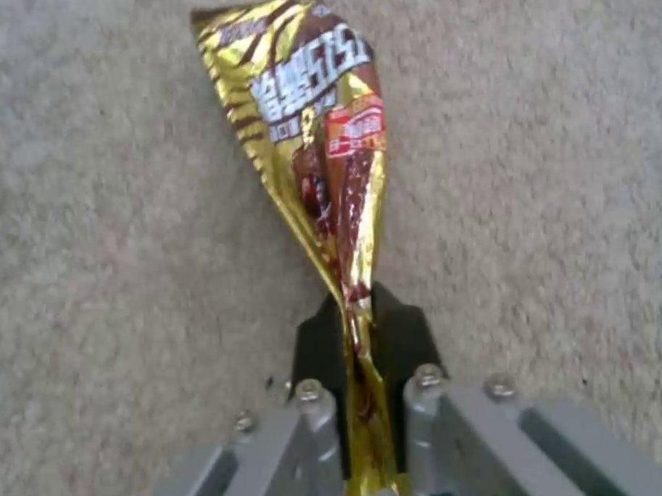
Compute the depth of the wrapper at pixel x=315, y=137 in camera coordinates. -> Depth: 135mm.
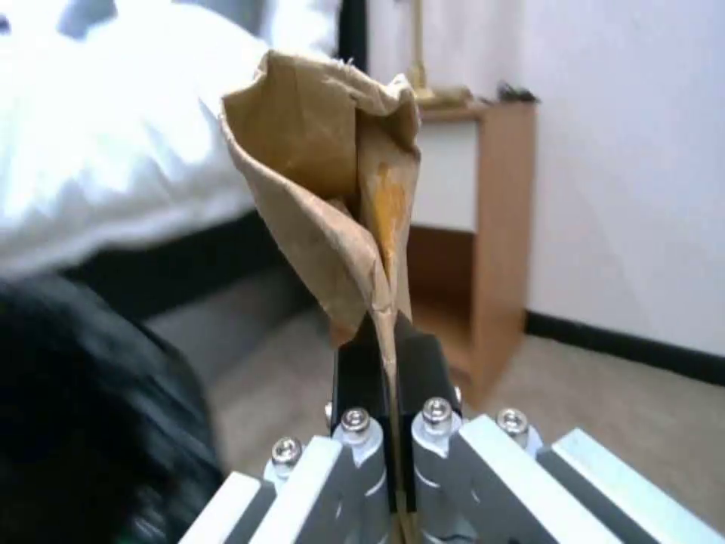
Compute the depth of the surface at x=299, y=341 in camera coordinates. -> Depth: 981mm.
